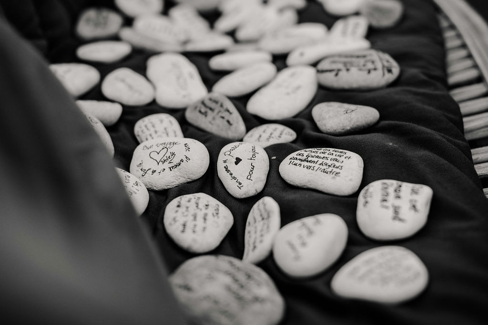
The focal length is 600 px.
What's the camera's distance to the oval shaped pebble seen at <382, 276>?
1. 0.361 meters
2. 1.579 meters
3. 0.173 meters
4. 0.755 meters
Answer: 1
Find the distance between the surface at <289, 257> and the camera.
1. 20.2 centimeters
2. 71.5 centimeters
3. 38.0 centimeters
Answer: 3
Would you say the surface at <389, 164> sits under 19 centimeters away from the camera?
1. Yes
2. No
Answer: 2
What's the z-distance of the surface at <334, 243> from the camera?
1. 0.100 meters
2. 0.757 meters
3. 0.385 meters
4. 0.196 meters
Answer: 3
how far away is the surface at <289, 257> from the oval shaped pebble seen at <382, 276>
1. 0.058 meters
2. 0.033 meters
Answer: 1
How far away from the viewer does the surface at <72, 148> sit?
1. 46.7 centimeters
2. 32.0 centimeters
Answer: 2
